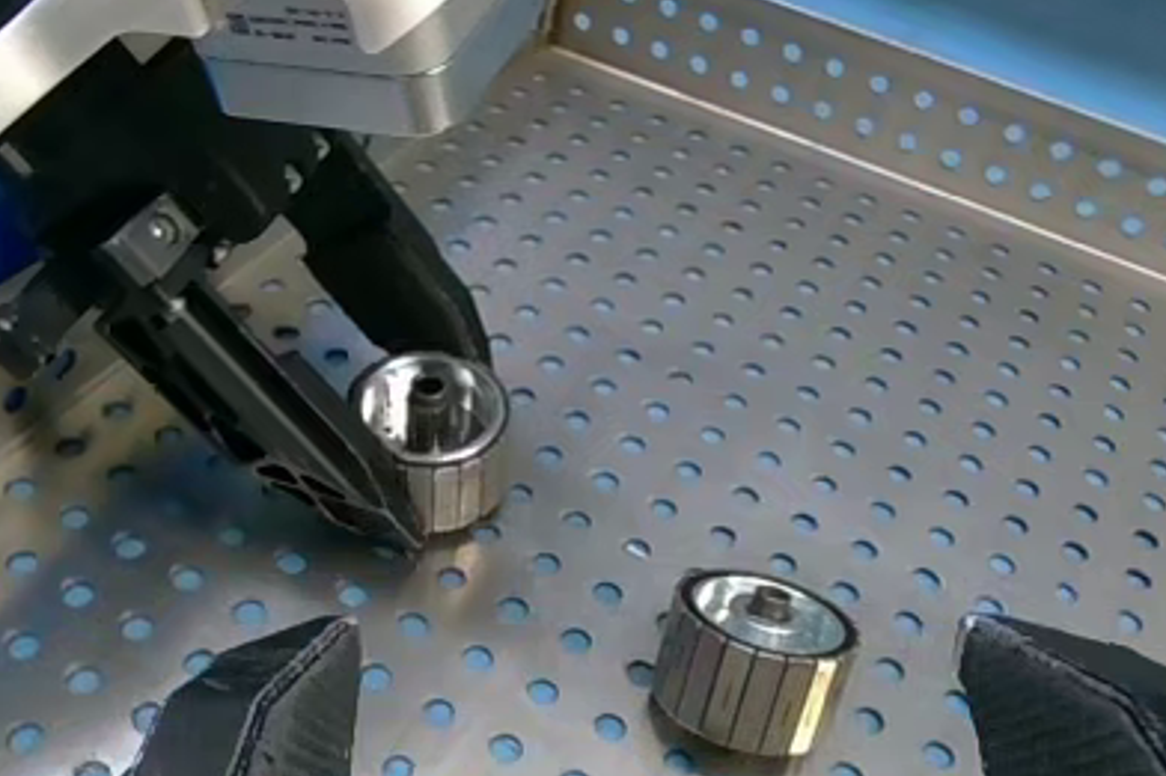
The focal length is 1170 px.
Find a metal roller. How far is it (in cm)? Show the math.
Pixel: (754, 655)
Edge pixels: (664, 634), (836, 691)
Span in pixels = √((836 − 664)² + (691 − 634)²) = 181 px
Real span ≈ 3.4 cm
Depth = focal length × real span / span in pixels = 1170 × 3.4 / 181 = 22.0 cm
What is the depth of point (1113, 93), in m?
0.429
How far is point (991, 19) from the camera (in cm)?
45.6
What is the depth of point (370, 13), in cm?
14.8
